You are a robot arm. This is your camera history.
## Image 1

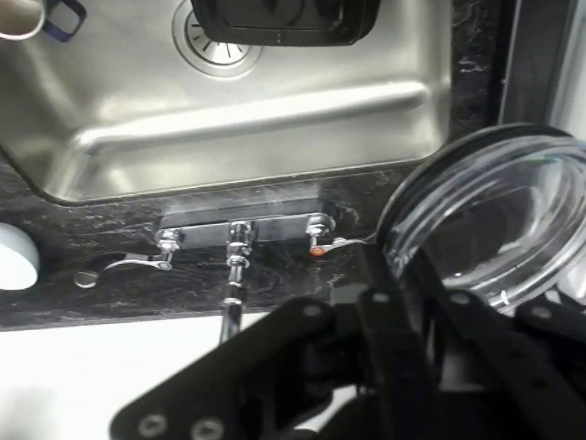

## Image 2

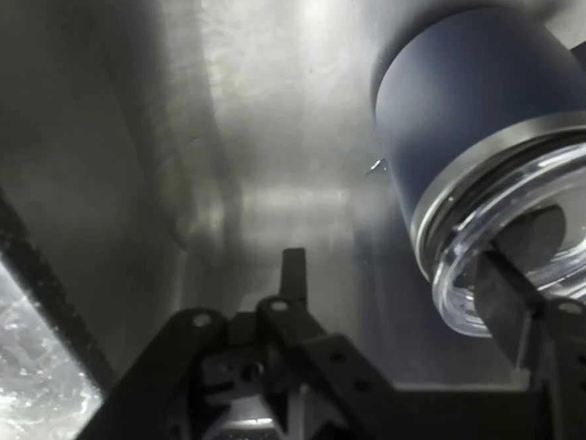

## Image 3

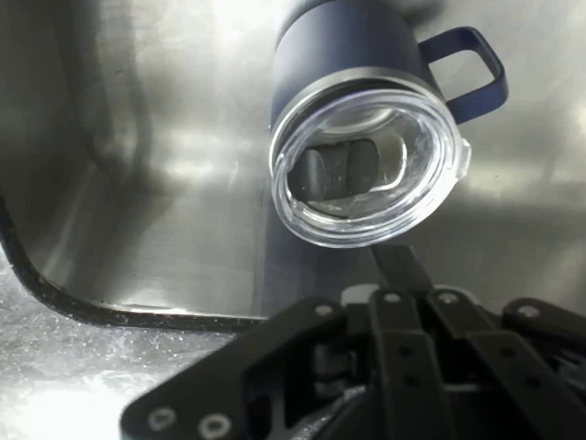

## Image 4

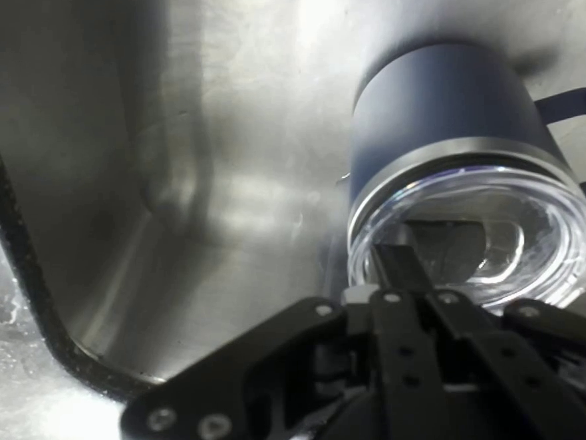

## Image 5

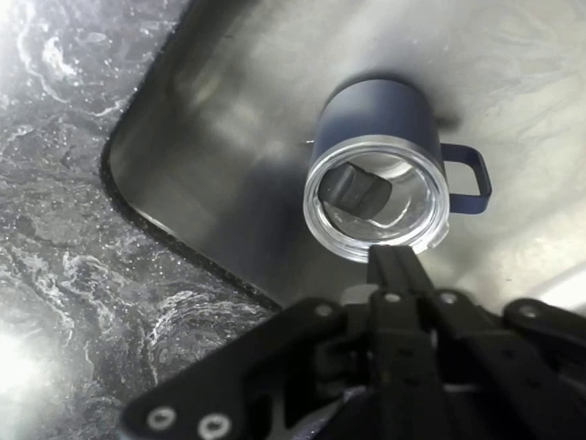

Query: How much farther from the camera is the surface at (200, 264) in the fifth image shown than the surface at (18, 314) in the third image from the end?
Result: 0.067 m
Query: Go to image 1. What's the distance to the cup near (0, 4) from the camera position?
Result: 0.526 m
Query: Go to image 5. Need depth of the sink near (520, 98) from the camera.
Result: 0.346 m
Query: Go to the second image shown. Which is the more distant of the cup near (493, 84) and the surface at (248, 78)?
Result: The surface at (248, 78)
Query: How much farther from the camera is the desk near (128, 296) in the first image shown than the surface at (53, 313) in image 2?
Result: 0.685 m
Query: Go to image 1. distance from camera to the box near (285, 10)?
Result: 0.564 m
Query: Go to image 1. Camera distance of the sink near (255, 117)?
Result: 0.718 m
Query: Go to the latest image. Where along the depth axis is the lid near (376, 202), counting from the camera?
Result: 0.309 m
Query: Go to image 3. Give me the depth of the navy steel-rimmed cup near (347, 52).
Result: 0.223 m
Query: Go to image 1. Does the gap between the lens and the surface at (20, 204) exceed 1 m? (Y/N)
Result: N
